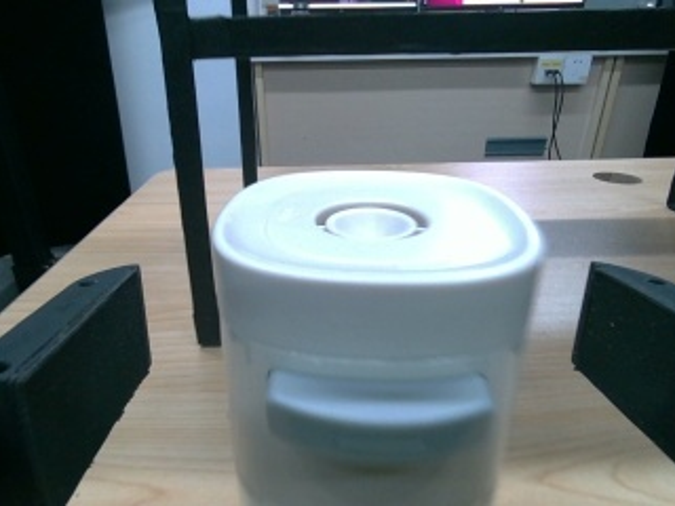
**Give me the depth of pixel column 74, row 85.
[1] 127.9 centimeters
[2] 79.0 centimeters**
[1]

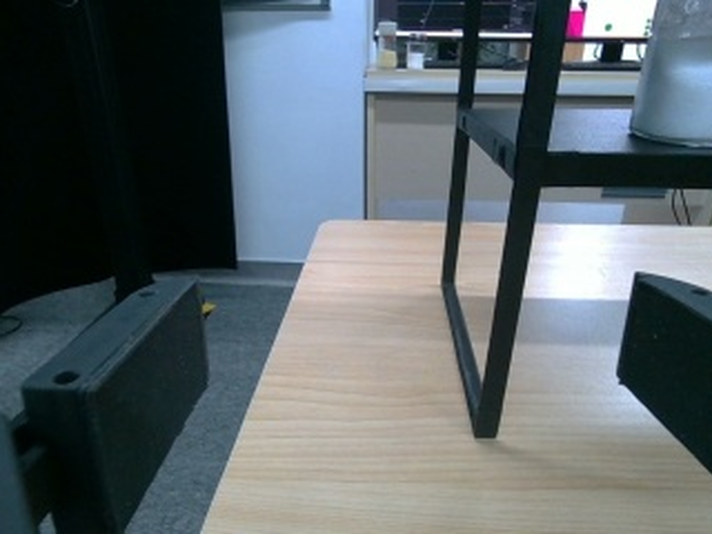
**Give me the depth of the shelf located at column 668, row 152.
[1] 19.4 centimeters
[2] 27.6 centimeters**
[1]

